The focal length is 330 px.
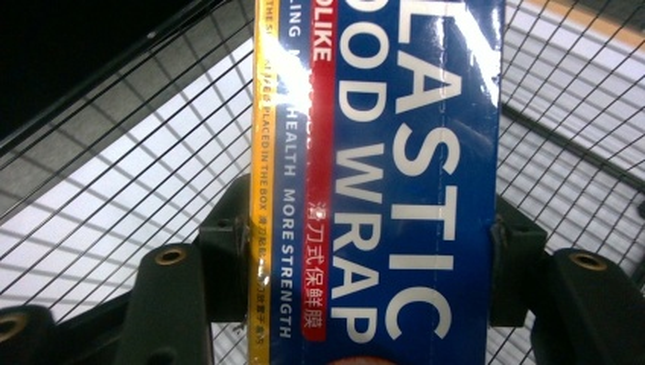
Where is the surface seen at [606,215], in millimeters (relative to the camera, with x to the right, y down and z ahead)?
(189, 22, 218)

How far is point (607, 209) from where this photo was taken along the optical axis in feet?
0.719

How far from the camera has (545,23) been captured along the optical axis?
28.5 centimetres

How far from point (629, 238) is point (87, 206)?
39.0 centimetres

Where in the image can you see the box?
[396, 152]

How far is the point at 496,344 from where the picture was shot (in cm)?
19.5

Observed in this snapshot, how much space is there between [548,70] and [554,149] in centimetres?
7.1

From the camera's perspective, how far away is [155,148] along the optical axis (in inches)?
10.96

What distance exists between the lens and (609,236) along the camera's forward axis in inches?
8.36

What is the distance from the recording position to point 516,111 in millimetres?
256

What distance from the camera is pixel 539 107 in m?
0.254

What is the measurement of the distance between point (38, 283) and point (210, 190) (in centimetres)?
13.9

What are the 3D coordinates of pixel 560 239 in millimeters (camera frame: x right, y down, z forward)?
(156, 38, 215)

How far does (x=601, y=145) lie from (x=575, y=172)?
3.0cm

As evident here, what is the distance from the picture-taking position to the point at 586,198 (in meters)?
0.223
